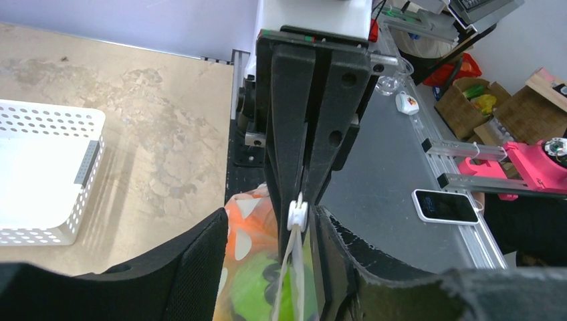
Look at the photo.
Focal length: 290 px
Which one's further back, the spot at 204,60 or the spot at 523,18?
the spot at 523,18
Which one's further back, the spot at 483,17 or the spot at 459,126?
the spot at 459,126
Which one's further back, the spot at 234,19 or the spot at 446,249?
the spot at 234,19
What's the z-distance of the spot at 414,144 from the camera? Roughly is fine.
~77 cm
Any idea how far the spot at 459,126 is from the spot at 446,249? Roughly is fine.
~206 cm
